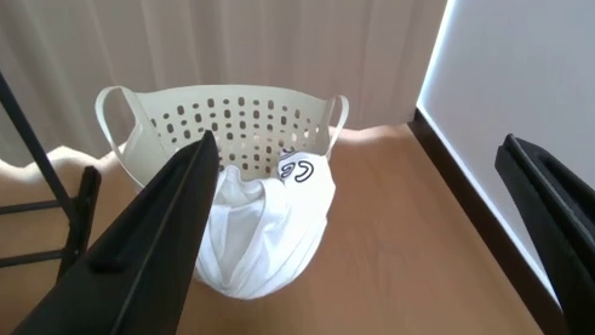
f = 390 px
Determine whether the surface at column 234, row 187 or the surface at column 459, row 215 is closer to the camera.
The surface at column 234, row 187
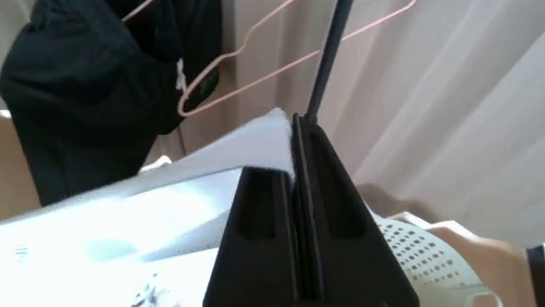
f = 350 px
Determine whether the surface at column 461, row 224 or the surface at column 87, row 50 is closer to the camera.
The surface at column 87, row 50
